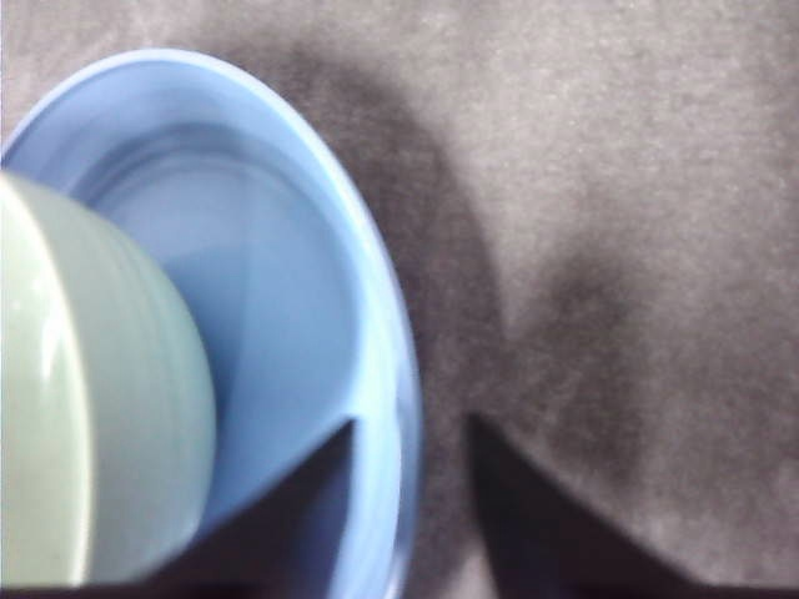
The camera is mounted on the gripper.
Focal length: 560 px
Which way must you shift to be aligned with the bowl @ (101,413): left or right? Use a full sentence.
With the gripper as reference, the bowl @ (101,413) sits to the left.
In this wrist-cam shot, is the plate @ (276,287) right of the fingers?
No.
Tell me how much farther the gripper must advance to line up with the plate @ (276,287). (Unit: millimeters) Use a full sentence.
The fingertips would draw even with the plate @ (276,287) after a forward move of 47 mm.
